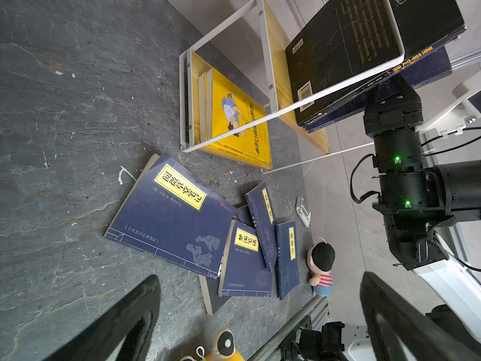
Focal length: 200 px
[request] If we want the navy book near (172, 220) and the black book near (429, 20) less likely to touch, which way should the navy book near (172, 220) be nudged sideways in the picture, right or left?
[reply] Left.
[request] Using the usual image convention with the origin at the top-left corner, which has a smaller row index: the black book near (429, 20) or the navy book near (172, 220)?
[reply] The black book.
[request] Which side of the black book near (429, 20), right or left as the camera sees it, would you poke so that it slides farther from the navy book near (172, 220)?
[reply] Left.
